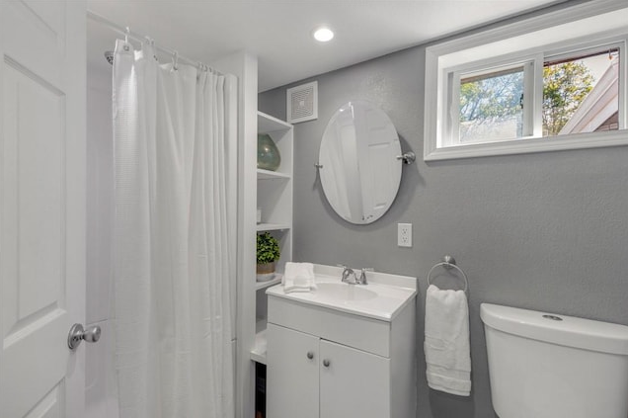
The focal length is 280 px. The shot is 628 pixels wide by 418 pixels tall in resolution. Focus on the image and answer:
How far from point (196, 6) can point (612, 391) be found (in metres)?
2.19

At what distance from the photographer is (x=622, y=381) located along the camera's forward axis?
0.98m

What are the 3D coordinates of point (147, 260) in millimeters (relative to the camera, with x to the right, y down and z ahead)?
(-660, 204, 1112)

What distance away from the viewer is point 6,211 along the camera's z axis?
589 mm

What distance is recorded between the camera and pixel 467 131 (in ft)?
5.08

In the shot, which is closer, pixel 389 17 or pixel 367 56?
pixel 389 17

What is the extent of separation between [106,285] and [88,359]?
1.53 feet

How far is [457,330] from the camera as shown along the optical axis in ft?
4.32

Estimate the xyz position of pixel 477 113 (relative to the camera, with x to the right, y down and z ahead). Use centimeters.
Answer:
(89, -52, 153)

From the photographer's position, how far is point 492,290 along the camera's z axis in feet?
4.41

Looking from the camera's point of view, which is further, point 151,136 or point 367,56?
point 367,56

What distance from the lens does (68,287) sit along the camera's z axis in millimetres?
820

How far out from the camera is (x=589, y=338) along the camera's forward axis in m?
1.02

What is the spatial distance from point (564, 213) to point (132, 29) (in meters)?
2.19

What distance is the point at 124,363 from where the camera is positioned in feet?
3.51

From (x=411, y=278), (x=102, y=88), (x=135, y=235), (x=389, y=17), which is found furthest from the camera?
(x=102, y=88)

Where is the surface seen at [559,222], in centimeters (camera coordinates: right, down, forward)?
(107, 6, 123)

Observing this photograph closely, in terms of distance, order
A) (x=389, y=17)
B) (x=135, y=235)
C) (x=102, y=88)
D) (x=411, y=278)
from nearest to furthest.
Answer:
(x=135, y=235) < (x=389, y=17) < (x=411, y=278) < (x=102, y=88)

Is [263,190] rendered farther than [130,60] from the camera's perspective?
Yes

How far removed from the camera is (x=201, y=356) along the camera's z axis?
1.31 meters

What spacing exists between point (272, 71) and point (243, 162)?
0.68m

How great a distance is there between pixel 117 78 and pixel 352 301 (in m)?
1.36

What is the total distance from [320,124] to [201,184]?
909 millimetres
